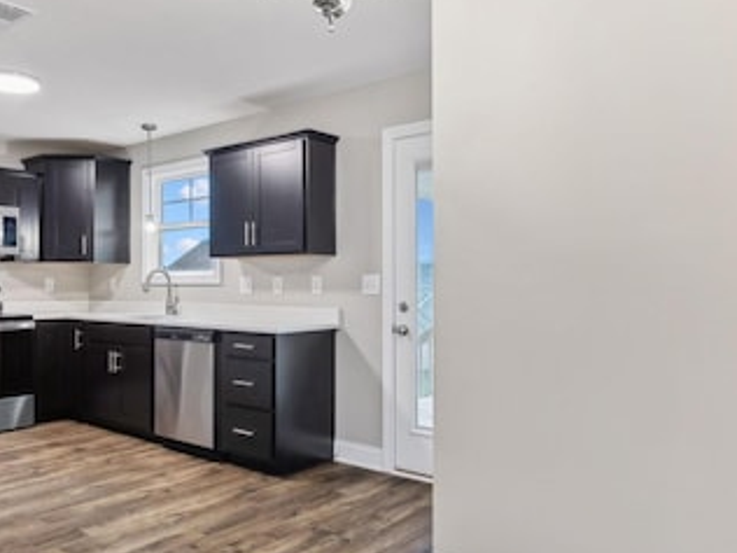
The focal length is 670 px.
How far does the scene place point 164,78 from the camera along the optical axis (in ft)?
12.9

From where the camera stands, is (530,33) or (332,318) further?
(332,318)

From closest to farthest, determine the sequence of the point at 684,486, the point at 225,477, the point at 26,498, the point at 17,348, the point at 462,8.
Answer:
the point at 684,486 < the point at 462,8 < the point at 26,498 < the point at 225,477 < the point at 17,348

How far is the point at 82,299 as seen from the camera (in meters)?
6.07

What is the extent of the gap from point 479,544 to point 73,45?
3.03m

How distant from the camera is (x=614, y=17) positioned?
7.45 feet

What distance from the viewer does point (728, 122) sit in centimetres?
209

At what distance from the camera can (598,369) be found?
2.28 m

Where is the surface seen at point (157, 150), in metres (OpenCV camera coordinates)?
(-1.85, -1.10, 5.62)

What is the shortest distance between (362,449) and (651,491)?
237cm

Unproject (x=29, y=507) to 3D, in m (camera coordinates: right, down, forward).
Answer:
(-1.74, 1.18, 3.16)

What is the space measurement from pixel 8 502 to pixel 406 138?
3055mm

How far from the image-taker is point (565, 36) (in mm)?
2351

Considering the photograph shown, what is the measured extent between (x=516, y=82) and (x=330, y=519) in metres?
2.16

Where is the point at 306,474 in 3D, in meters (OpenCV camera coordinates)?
(-0.40, 1.22, 4.08)

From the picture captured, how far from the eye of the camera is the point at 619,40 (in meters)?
2.26

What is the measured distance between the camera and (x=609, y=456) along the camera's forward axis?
2250 mm

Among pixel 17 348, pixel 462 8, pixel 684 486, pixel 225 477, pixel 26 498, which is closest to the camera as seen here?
pixel 684 486

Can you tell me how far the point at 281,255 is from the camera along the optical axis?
4.53 meters

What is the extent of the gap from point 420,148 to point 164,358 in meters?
2.23

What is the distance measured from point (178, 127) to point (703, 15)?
396 centimetres

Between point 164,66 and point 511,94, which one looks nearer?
point 511,94

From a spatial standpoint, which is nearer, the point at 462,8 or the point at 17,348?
the point at 462,8
